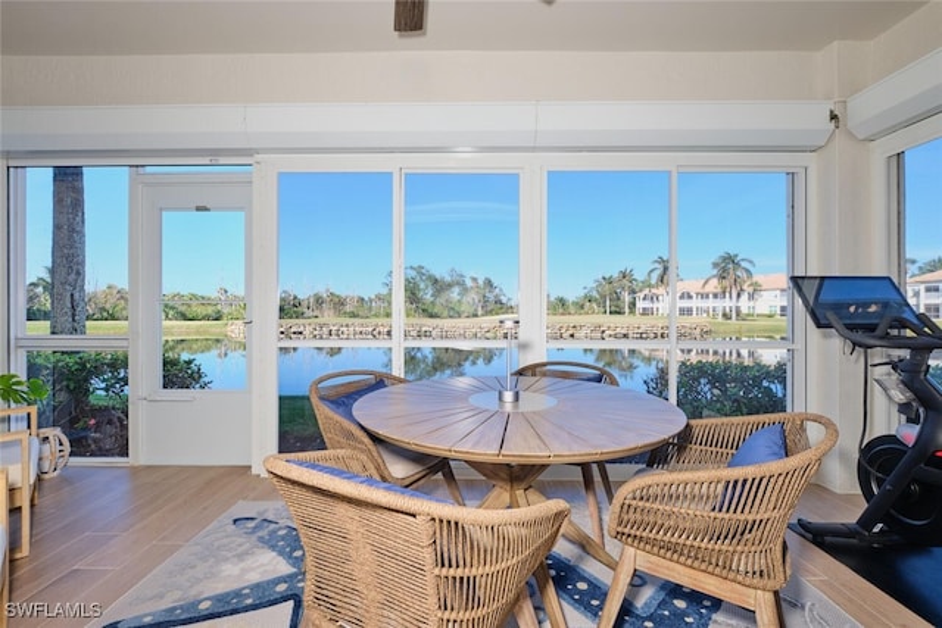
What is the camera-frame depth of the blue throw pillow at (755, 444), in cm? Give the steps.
Edges: (728, 462), (786, 451)
Actual span parallel to the image plane ≈ 20.1 cm
Apparent span = √((786 − 728)² + (462 − 451)²) = 59 px
Focal length ≈ 430 px
Distance from the camera = focal length × actual span / apparent span = 430 × 20.1 / 59 = 146.5 cm
